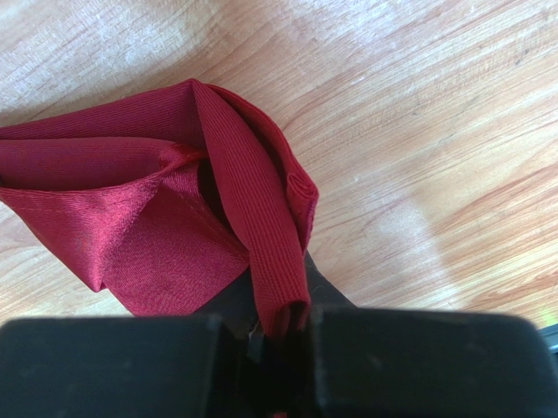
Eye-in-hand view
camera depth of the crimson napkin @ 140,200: 13 cm
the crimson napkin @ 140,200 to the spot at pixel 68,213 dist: 2 cm
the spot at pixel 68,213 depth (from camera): 12 cm
